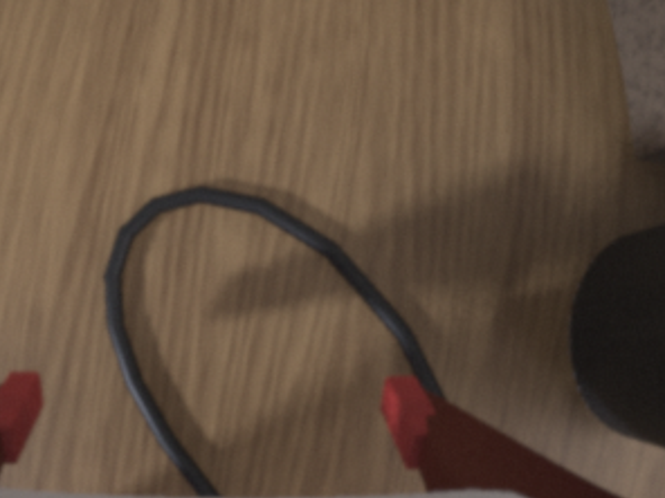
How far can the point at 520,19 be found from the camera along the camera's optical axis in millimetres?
190

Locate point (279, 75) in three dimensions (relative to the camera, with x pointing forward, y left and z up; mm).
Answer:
(178, 15, 53)

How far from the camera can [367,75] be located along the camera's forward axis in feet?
0.593

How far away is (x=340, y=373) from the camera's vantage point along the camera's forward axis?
0.551ft

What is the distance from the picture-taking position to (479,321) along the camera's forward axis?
0.175m

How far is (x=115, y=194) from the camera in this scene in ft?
0.549

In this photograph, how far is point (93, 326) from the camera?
0.162 metres

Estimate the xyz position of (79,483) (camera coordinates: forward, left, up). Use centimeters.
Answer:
(15.5, 7.3, -6.9)

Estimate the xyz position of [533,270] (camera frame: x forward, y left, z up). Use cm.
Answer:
(17.9, -6.2, -0.5)

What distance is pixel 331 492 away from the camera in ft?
0.536

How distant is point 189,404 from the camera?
0.531 feet

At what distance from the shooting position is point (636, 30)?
7.05 inches
